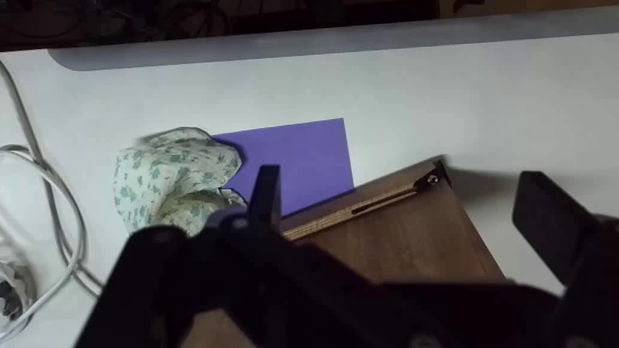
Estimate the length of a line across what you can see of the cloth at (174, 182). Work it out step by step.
Physical size ≈ 15.3 cm
Edges: (113, 187), (231, 178)
Apparent size = √((231 − 113)² + (187 − 178)²) = 118 px
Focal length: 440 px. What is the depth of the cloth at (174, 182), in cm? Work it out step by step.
Distance = focal length × physical size / apparent size = 440 × 15.3 / 118 = 57.1 cm
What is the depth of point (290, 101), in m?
0.588
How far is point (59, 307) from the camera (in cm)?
65.1
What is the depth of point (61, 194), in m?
0.626
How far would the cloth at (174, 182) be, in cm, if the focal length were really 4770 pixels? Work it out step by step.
Distance = focal length × physical size / apparent size = 4770 × 15.3 / 118 = 618.5 cm
